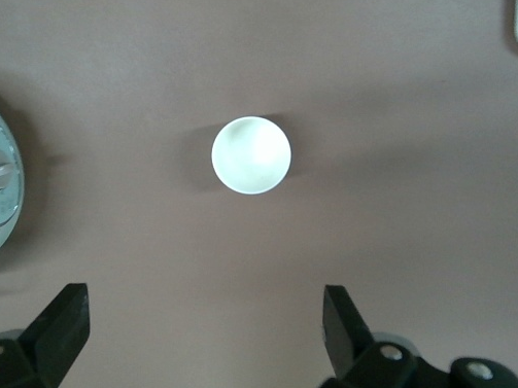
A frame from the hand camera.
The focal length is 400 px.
Prompt: Does the white cup at [251, 151] fit in 18 centimetres of space side to side? Yes or no?
Response: yes

Prompt: How much distance separates the camera from the white cup at [251, 151] in cm?
Response: 42.4 centimetres.

